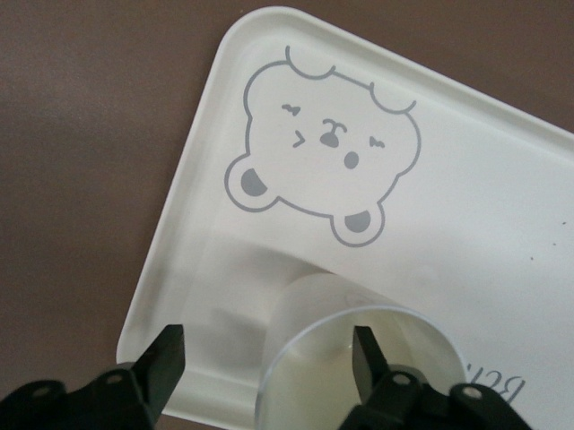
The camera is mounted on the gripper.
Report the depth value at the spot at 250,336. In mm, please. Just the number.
196
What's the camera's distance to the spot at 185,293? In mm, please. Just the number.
189
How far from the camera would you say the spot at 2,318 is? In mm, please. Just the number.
183
